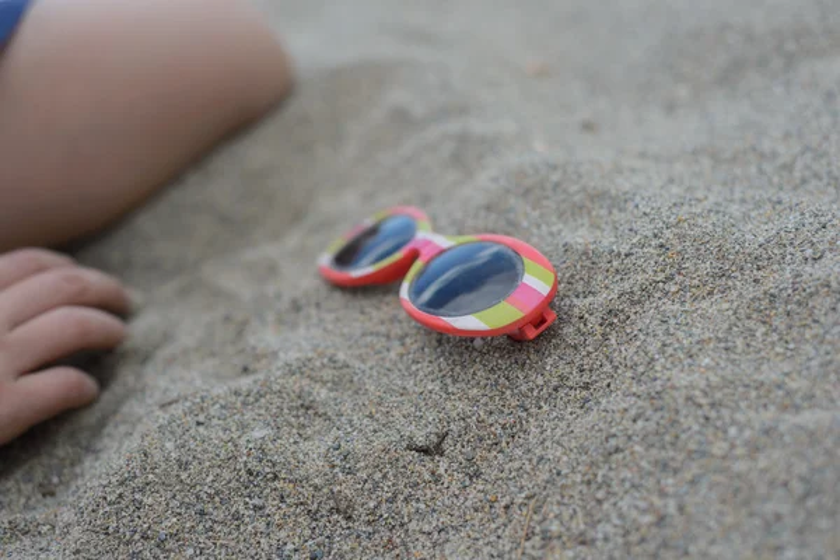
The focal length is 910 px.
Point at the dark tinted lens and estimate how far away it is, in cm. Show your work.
Pixel: (466, 279)
Opposite edges: (410, 298), (521, 261)
Span in the image = √((521 − 410)² + (298 − 261)²) = 117 px
Real span ≈ 4.7 cm
Distance = focal length × real span / span in the image = 910 × 4.7 / 117 = 36.6 cm
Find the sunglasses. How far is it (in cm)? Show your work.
Pixel: (447, 276)
Opposite edges: (335, 242), (556, 315)
Span in the image = √((556 − 335)² + (315 − 242)²) = 233 px
Real span ≈ 9.5 cm
Distance = focal length × real span / span in the image = 910 × 9.5 / 233 = 37.1 cm
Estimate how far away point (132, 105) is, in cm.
48.9
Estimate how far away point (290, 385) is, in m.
0.377
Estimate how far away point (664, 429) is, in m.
0.309
